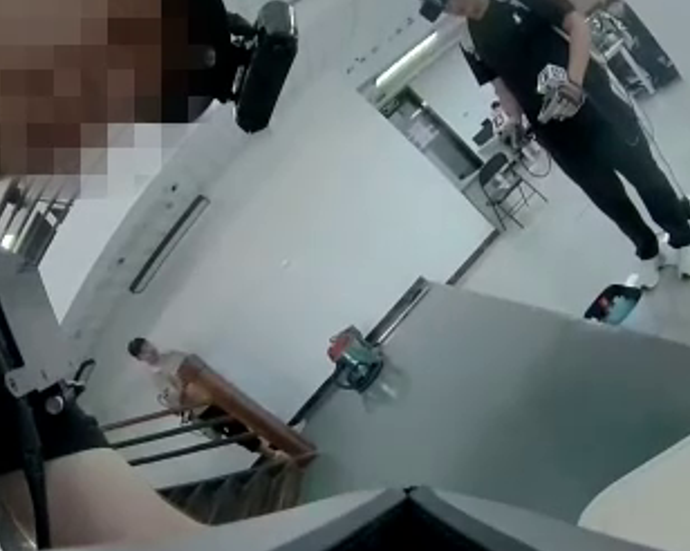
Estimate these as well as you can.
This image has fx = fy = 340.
Depth check: is the spot at pixel (491, 337) in front of the spot at pixel (612, 411) from the camera's point of view? Format: JSON -> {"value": false}
What is the range offset of the spot at pixel (393, 220) behind the spot at pixel (404, 422) in cm? Format: JSON -> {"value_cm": 193}
From where this photo was taken, how far away is the spot at pixel (594, 467) in cm? Format: JSON -> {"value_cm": 64}
Say whether the spot at pixel (366, 231) is located less than 600 centimeters from the camera that shot this. Format: JSON -> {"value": true}
Is the separation between the spot at pixel (433, 108) and the camera under 1000 centimeters? Format: JSON -> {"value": true}
